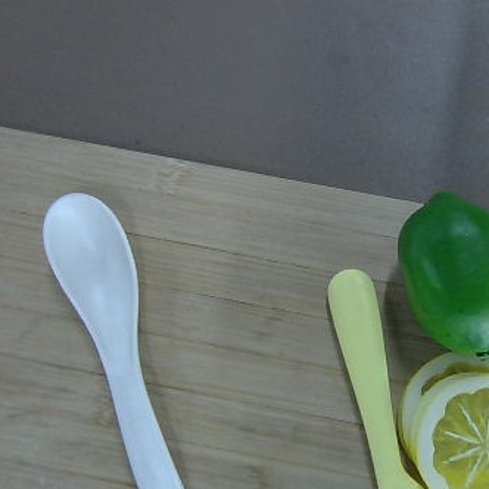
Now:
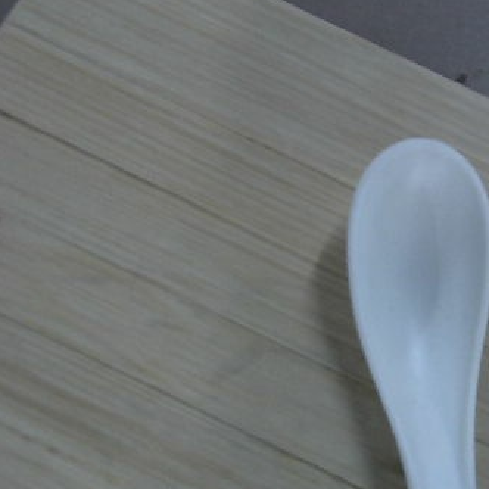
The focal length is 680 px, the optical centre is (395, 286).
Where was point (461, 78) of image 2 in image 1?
[135, 143]
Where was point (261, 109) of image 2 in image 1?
[14, 193]
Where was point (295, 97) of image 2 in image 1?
[31, 181]
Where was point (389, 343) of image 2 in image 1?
[89, 296]
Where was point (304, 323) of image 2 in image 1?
[59, 299]
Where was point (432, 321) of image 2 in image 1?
[110, 280]
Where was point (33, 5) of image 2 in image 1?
out of view
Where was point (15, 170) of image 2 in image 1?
out of view
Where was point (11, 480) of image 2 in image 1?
out of view
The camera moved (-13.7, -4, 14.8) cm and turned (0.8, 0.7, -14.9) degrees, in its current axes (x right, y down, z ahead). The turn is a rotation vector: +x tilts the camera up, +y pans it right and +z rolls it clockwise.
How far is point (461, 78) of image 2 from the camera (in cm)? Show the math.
Same point in image 1: (135, 143)
Lens distortion: small
Without the rotation = (135, 143) rotated by (-0.8, -0.7, 14.9) degrees = (171, 89)
Shift in x = 171 − 461 = -290 px
Pixels from centre = 171 − 395 = -224 px
Depth = (focal length × move right − pixels from centre × move ahead) ÷ shift = (680 × (-13.7) − (-224) × 14.8) ÷ (-290) = (-9316 − (-3315.2)) ÷ (-290) = -6000.8 ÷ (-290) = 20.7 cm
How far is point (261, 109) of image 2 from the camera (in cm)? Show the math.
Same point in image 1: (14, 193)
Lens distortion: small
Without the rotation = (14, 193) rotated by (-0.8, -0.7, 14.9) degrees = (40, 106)
Shift in x = 40 − 261 = -221 px
Pixels from centre = 40 − 395 = -355 px
Depth = (focal length × move right − pixels from centre × move ahead) ÷ shift = (680 × (-13.7) − (-355) × 14.8) ÷ (-221) = (-9316 − (-5254)) ÷ (-221) = -4062 ÷ (-221) = 18.4 cm
